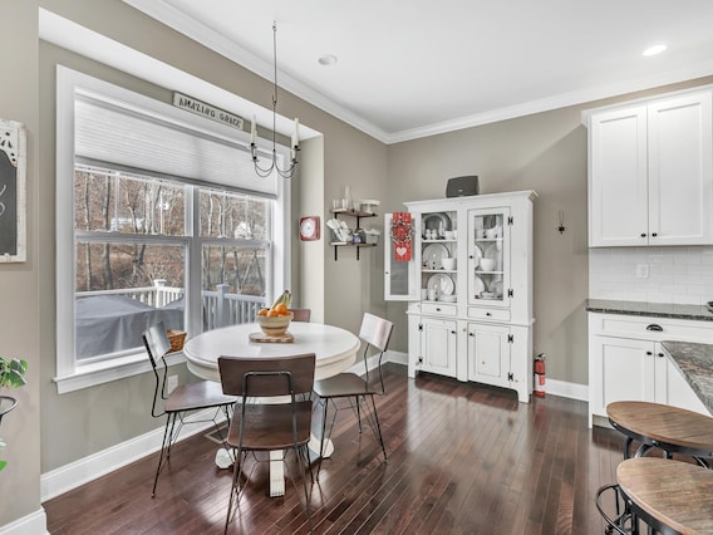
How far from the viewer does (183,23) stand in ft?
7.74

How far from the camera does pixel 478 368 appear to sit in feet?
12.5

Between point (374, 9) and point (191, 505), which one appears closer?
point (191, 505)

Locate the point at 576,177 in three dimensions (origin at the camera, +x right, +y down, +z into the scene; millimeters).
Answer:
(2134, -874, 3672)

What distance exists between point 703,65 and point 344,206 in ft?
10.6

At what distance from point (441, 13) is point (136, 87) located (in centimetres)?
211

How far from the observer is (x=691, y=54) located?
3015 mm

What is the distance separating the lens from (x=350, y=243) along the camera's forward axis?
3967mm

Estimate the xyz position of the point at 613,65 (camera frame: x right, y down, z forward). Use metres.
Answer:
(2.14, -1.69, 3.17)

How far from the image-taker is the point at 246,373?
1679 mm

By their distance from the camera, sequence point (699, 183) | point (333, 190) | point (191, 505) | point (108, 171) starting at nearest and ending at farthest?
point (191, 505)
point (108, 171)
point (699, 183)
point (333, 190)

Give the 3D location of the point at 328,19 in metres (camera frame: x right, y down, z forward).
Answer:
(-0.20, -1.68, 2.48)

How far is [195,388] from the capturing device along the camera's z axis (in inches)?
93.9

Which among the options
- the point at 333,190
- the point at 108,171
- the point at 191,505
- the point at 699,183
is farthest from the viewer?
the point at 333,190

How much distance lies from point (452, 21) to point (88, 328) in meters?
3.18

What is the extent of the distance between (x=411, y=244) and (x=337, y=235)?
89 cm

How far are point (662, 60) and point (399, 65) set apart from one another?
6.95ft

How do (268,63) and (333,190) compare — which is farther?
(333,190)

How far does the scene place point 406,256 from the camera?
4.16 m

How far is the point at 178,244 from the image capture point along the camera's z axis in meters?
2.81

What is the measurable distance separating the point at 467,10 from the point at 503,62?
2.66ft

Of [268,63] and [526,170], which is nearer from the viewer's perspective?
[268,63]

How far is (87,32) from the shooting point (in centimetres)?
197
